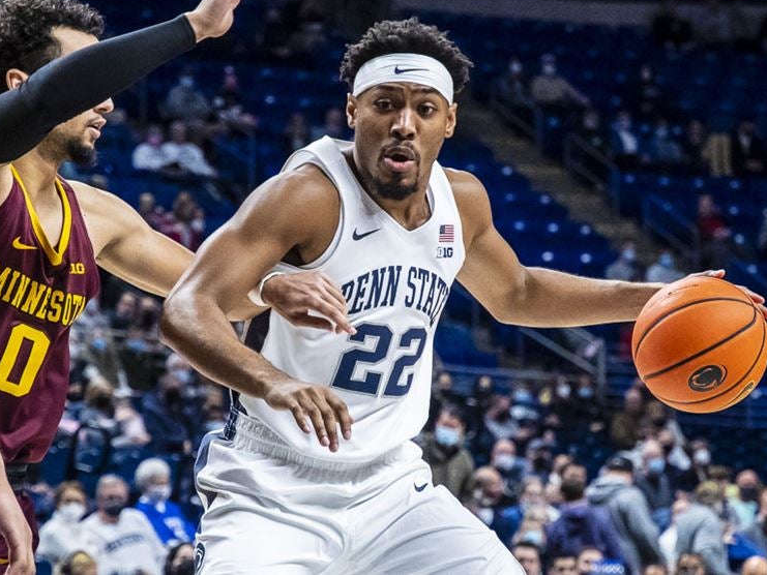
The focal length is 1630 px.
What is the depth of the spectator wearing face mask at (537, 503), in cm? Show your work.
Opposite edges: (525, 478), (549, 524)
Real size ≈ 33.6 cm
Apparent size = √((549 - 525)² + (524 - 478)²) = 52 px
Depth = focal length × real size / apparent size = 1630 × 33.6 / 52 = 1053.2 cm
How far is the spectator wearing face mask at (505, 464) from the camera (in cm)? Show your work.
Opposite edges: (494, 443), (523, 478)
Real size ≈ 32.5 cm
Apparent size = √((523 - 494)² + (478 - 443)²) = 45 px
Depth = focal length × real size / apparent size = 1630 × 32.5 / 45 = 1177.2 cm
